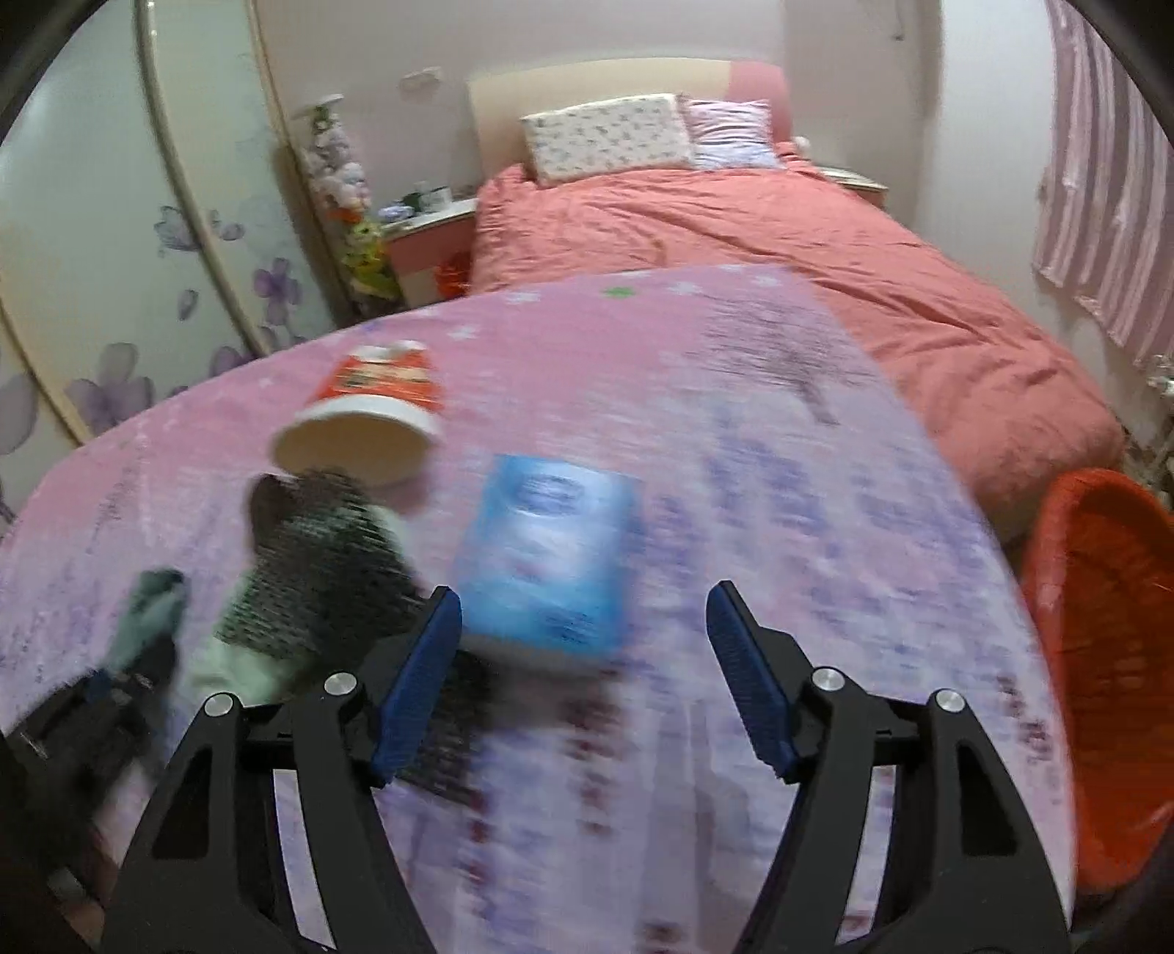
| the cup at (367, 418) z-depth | 180 millimeters |
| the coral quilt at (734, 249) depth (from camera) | 965 millimeters |
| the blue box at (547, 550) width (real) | 52 millimeters |
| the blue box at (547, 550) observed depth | 134 millimeters |
